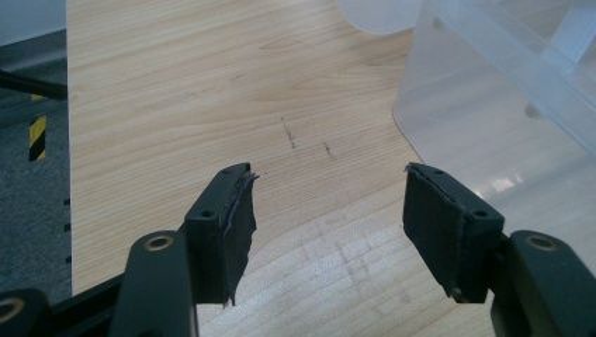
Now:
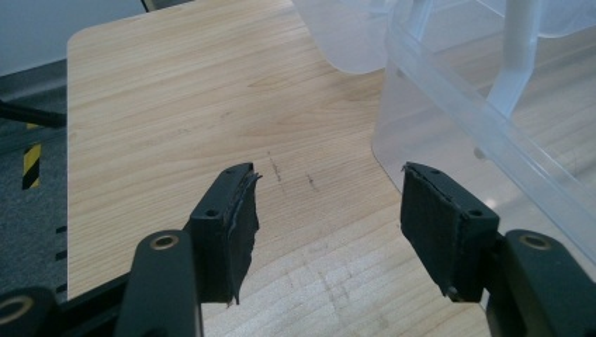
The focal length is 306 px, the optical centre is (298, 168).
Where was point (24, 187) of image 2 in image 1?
[31, 159]
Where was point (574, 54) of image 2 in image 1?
out of view
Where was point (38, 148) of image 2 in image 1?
[44, 120]
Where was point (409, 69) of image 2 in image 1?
[450, 16]
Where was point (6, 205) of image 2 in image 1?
[14, 176]
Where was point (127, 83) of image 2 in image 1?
[130, 44]
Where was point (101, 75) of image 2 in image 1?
[103, 35]
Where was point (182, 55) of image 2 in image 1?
[188, 15]
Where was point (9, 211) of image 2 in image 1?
[17, 182]
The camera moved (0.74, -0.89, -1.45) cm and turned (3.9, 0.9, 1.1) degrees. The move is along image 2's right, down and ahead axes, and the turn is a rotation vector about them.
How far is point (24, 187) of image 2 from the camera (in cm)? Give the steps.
Same point in image 1: (31, 159)
Lens distortion: small
Without the rotation = (31, 159) rotated by (-3.9, -0.9, -1.1) degrees = (22, 185)
Parallax in x = 22 - 24 = -2 px, too small to triangulate
Depth ≈ 95.4 cm
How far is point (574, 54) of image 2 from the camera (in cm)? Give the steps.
Same point in image 1: out of view, so can't triangulate
Depth ≈ 28.8 cm
